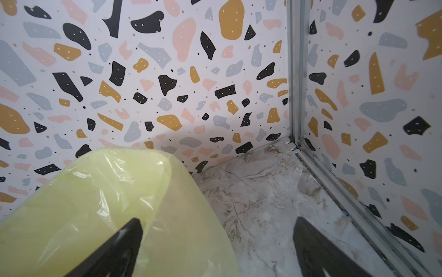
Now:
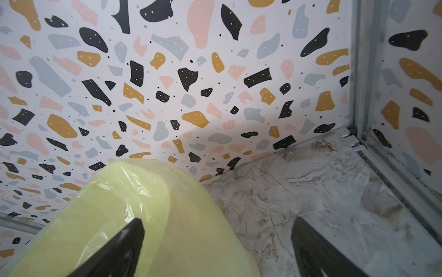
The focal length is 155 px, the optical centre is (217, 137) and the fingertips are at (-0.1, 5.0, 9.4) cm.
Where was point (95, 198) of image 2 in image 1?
[68, 187]
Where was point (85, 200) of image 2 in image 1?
[57, 189]
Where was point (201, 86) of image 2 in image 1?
[178, 92]
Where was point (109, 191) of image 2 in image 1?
[85, 179]
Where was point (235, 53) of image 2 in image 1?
[209, 70]
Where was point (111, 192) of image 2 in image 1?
[87, 181]
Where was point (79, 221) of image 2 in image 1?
[49, 211]
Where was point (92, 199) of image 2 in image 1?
[65, 188]
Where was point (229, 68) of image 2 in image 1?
[203, 81]
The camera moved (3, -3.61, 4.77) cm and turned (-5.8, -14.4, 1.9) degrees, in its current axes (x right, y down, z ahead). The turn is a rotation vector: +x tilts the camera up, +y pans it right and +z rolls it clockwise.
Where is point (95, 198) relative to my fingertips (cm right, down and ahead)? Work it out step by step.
Match in image 1: (68, 187)
Lens distortion: small
Without the rotation = (68, 187) rotated by (5.8, 14.4, -1.9) degrees = (133, 167)
Disparity in x = 133 - 95 = 38 px
Pixels from centre = 133 - 217 = -84 px
Depth = (focal length · move right - pixels from centre · move ahead) / disparity = (155 · 3 - (-84) · 4.77) / 38 = (465 - (-400.68)) / 38 = 865.68 / 38 = 22.8 cm
Right of the camera ≈ -18.0 cm
Down from the camera ≈ 8.4 cm
From the fingertips = (right, down, depth) - fingertips = (-18.0, 8.4, 22.8) - (-0.1, 5.0, 9.4) = (-17.9, 3.4, 13.4) cm
Is that point where the fingertips would close? no
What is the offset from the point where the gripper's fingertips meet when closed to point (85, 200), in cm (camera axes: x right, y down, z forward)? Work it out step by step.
Match in image 1: (57, 189)
Lens distortion: small
Without the rotation = (57, 189) rotated by (5.8, 14.4, -1.9) degrees = (126, 168)
Disparity in x = 126 - 85 = 41 px
Pixels from centre = 126 - 217 = -91 px
Depth = (focal length · move right - pixels from centre · move ahead) / disparity = (155 · 3 - (-91) · 4.77) / 41 = (465 - (-434.07)) / 41 = 899.07 / 41 = 21.9 cm
Right of the camera ≈ -18.6 cm
Down from the camera ≈ 8.4 cm
From the fingertips = (right, down, depth) - fingertips = (-18.6, 8.4, 21.9) - (-0.1, 5.0, 9.4) = (-18.5, 3.4, 12.5) cm
Is that point where the fingertips would close? no
